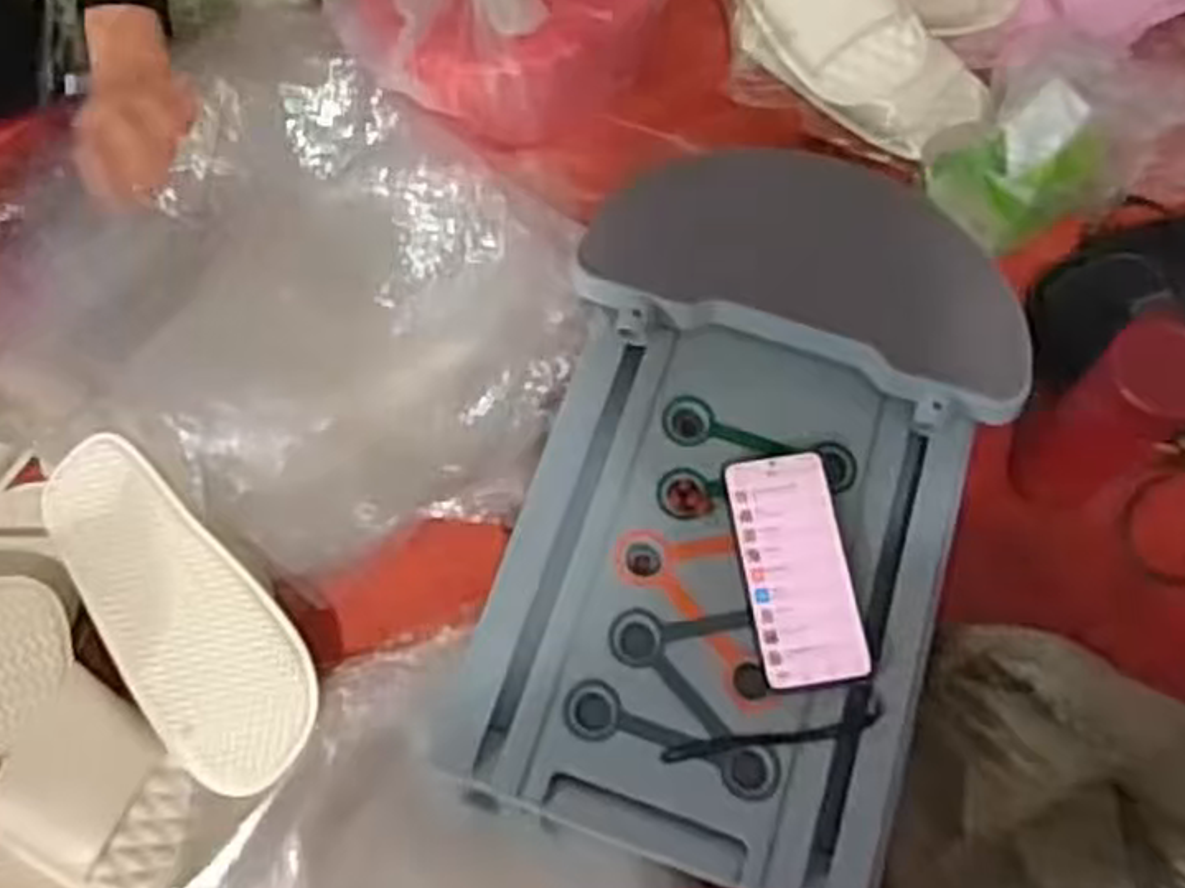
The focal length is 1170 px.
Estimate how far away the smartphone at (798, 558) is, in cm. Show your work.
Opposite edges: (772, 456), (822, 687)
Physical size across the view ~ 16.8 cm
Size in the image = sqrt((822 - 772)**2 + (687 - 456)**2) = 236 px
Distance from the camera = focal length * physical size / size in the image = 1170 * 16.8 / 236 = 83.3 cm
